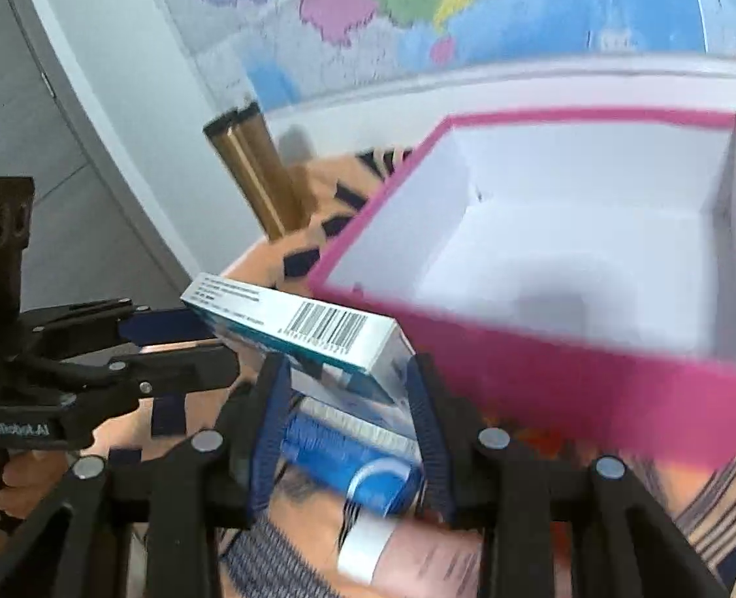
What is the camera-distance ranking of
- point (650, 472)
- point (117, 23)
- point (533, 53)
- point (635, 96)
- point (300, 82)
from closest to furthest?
point (650, 472), point (635, 96), point (533, 53), point (300, 82), point (117, 23)

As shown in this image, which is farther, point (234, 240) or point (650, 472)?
point (234, 240)

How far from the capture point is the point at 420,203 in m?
0.35

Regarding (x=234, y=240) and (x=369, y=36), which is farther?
(x=234, y=240)

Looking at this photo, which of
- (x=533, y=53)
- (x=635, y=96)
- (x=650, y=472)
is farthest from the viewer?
(x=533, y=53)

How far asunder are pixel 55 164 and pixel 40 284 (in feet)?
1.37

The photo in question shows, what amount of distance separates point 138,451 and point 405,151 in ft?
1.51

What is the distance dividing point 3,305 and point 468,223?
40.0 cm

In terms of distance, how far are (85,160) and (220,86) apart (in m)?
0.84

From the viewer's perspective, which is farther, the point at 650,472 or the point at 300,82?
the point at 300,82

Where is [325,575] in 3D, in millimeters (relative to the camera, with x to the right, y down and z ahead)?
(-24, 175, 209)

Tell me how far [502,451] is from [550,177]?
1.148 ft

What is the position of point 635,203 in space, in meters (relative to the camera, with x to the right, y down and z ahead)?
(0.254, -0.083, 0.312)

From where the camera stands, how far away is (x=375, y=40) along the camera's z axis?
1.300 ft

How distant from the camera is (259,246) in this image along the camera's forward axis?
0.56 metres

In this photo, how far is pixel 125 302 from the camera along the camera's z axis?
0.19m

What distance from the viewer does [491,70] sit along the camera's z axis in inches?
13.69

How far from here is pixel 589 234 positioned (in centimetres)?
32.4

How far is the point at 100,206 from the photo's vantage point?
3.769 ft

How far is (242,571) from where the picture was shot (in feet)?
0.73

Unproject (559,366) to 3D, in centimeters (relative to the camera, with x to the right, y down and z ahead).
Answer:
(8.8, 3.2, 17.0)

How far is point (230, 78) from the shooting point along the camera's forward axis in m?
0.59

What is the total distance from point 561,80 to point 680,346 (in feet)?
0.86
